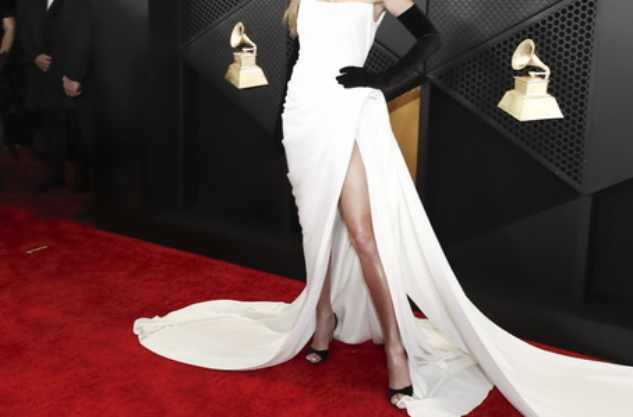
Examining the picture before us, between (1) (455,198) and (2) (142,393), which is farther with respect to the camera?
(1) (455,198)

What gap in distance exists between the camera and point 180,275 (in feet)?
13.2

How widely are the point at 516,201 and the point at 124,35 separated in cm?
243

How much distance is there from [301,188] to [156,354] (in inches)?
36.4

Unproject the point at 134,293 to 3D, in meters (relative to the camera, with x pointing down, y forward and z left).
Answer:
(0.41, 3.78, 0.89)

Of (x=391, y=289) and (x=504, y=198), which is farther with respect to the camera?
(x=504, y=198)

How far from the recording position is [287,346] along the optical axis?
2.94 m

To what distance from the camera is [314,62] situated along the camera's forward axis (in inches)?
108

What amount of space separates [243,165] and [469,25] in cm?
174

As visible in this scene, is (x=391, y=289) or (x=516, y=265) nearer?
(x=391, y=289)

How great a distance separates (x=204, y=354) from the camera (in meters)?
3.07

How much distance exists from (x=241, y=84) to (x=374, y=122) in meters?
1.12

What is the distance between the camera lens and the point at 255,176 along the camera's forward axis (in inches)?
176

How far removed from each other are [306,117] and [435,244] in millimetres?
672

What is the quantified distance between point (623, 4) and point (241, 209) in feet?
8.23

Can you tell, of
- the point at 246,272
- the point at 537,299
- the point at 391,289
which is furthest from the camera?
the point at 246,272

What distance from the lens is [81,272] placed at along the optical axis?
405 centimetres

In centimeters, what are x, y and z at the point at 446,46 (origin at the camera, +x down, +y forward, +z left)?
(-75, 342, -61)

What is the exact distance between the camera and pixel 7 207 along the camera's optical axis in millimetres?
5176

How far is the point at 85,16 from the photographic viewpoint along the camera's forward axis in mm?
4736

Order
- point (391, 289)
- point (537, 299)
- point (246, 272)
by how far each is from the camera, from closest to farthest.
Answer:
point (391, 289)
point (537, 299)
point (246, 272)

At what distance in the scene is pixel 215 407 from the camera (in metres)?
2.71

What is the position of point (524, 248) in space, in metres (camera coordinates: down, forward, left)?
(0.19, 3.53, -0.99)
